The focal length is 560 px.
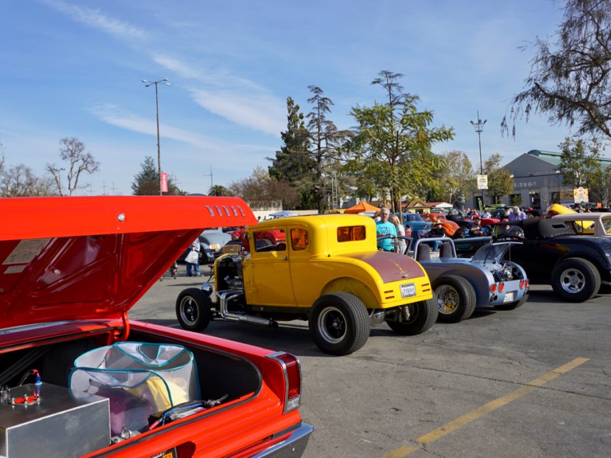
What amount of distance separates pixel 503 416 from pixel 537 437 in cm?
45

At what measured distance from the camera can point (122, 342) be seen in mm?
3154

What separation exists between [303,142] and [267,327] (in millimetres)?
51311

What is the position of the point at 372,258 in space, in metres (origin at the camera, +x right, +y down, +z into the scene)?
(0.85, 0.37, 7.19)

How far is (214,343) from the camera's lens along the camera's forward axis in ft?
10.2

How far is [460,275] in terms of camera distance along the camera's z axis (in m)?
8.81

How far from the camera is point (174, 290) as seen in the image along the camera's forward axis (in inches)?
544

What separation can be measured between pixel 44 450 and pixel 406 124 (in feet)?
75.3

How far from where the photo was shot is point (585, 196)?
118ft

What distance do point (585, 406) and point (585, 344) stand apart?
7.88ft

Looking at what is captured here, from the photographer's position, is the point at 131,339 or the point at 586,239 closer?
the point at 131,339

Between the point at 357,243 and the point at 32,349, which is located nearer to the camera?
the point at 32,349

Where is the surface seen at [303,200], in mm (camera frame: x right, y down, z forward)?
(-227, -3089, 61760)

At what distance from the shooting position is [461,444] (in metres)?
4.08

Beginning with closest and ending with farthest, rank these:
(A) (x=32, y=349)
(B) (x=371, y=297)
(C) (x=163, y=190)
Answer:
(A) (x=32, y=349) → (B) (x=371, y=297) → (C) (x=163, y=190)

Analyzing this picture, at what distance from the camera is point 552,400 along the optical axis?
16.2 feet

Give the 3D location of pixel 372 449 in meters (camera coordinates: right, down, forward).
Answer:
(0.48, 1.58, 4.04)

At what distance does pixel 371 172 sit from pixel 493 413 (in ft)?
68.3

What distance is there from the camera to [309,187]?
58.0 m

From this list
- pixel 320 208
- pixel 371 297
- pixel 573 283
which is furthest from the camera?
pixel 320 208

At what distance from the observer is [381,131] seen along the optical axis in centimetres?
2417

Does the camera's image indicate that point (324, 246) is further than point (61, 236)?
Yes

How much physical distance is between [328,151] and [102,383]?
186 feet
